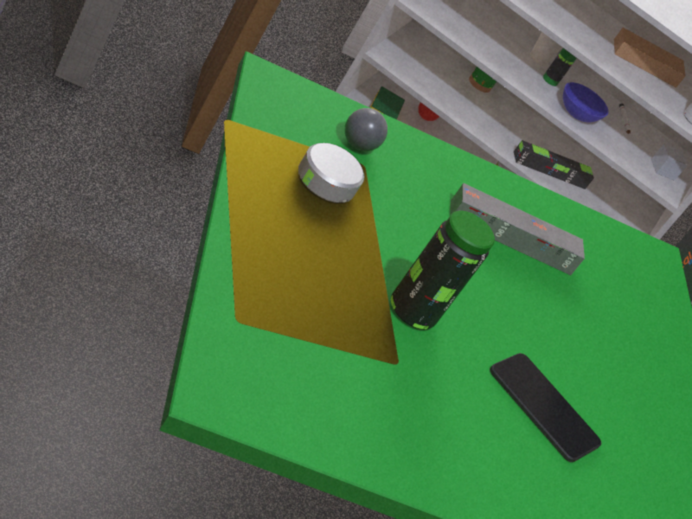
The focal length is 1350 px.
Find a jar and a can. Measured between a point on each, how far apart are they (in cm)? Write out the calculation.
Jar: pixel (442, 270), depth ≈ 161.7 cm
Can: pixel (330, 173), depth ≈ 177.0 cm
Difference across the image ≈ 18.5 cm
Depth difference = 177.0 − 161.7 = 15.3 cm
Straight-line distance = √(difference across the image² + depth difference²) = √(18.5² + 15.3²) = 24.0 cm
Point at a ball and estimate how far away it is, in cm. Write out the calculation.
Position in the image: (366, 130)
Opposite edges: (344, 129), (387, 129)
Span in the image = 387 − 344 = 43 px
Real span ≈ 5.9 cm
Depth = focal length × real span / span in the image = 1350 × 5.9 / 43 = 185.2 cm
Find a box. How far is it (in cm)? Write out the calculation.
Position in the image: (522, 230)
Opposite edges: (452, 199), (582, 260)
Span in the image = √((582 − 452)² + (260 − 199)²) = 144 px
Real span ≈ 20.5 cm
Depth = focal length × real span / span in the image = 1350 × 20.5 / 144 = 192.2 cm
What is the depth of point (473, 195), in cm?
189.2
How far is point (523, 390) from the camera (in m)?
1.684
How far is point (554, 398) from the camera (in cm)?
170.2
